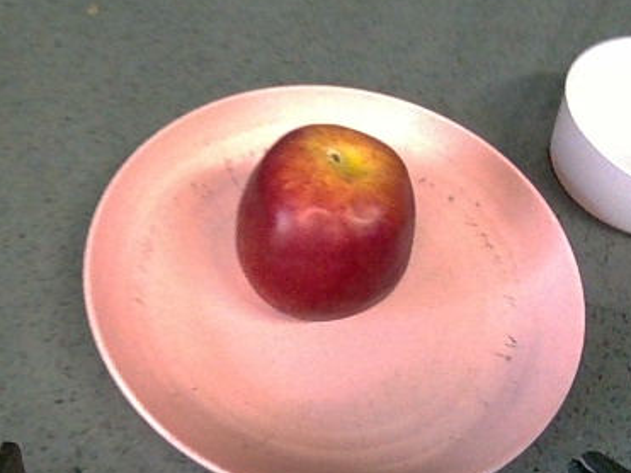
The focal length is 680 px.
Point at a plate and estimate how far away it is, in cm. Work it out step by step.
Location: (199, 373)
Edges: (85, 296), (582, 296)
Size in the image = 582 − 85 = 497 px
True size ≈ 22.0 cm
Distance = focal length × true size ÷ size in the image = 680 × 22.0 ÷ 497 = 30.1 cm
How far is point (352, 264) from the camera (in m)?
0.274
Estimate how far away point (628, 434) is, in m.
0.302
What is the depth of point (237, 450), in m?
0.280
